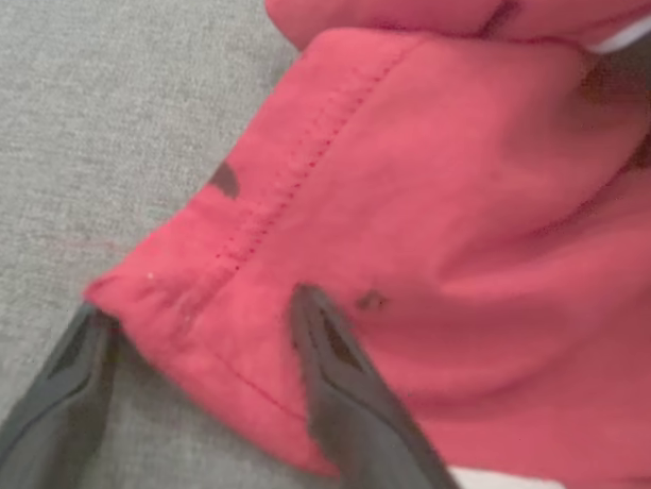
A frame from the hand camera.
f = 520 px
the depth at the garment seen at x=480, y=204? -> 3.9 inches.
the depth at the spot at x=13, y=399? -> 3.2 inches.
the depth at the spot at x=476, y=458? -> 3.7 inches.
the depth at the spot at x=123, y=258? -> 3.7 inches.
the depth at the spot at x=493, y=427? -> 3.9 inches.
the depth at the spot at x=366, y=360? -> 3.3 inches.
